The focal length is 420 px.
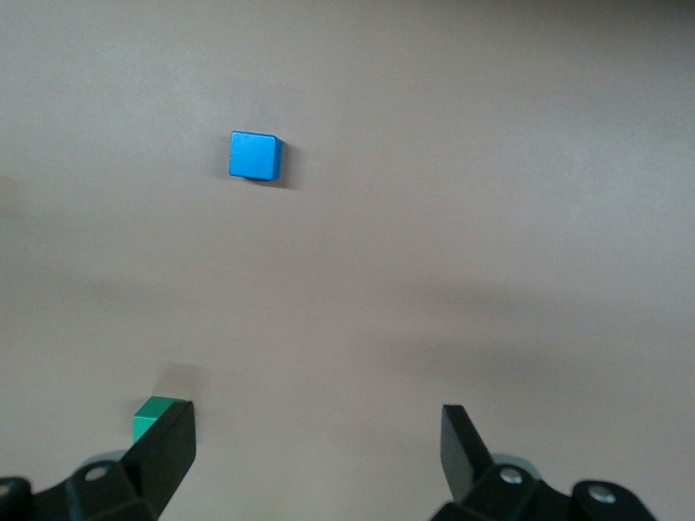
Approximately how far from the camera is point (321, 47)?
0.490 m

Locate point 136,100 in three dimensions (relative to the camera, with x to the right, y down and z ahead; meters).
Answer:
(-0.256, -0.194, 0.499)

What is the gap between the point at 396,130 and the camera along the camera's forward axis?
1.671ft

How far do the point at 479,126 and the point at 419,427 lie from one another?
41.0 centimetres

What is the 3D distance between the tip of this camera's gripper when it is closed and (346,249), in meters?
0.382

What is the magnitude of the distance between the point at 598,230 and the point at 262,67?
46.6 centimetres

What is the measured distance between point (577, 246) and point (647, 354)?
188mm

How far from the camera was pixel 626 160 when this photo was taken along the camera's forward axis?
51.9cm

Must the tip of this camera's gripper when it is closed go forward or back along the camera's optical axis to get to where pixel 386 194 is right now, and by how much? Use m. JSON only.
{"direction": "forward", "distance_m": 0.361}

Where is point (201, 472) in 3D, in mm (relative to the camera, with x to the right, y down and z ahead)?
(-215, 304, 602)

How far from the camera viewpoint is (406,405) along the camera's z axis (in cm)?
58.3

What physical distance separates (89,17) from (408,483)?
2.393 ft

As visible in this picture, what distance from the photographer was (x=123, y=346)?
0.562 metres

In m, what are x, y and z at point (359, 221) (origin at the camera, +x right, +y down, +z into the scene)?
(0.012, -0.051, 0.531)

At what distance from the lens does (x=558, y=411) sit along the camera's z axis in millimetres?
587

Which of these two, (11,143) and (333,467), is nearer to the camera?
(11,143)

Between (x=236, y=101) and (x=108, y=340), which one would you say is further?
(x=108, y=340)

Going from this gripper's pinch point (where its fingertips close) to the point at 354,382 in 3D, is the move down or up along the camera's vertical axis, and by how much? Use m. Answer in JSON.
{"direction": "down", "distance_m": 0.105}

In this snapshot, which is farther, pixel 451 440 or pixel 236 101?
pixel 236 101

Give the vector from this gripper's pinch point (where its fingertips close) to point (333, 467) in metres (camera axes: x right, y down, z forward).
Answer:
(-0.013, 0.236, 0.438)

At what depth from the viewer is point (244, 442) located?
0.593 meters

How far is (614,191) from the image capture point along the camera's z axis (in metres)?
0.526

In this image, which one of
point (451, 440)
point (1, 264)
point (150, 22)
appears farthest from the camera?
point (1, 264)

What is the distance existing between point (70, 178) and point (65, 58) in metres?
0.140

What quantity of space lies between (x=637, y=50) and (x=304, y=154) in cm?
41.5

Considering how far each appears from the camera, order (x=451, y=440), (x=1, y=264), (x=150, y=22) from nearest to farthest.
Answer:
(x=451, y=440) < (x=150, y=22) < (x=1, y=264)

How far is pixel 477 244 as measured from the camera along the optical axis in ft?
1.767
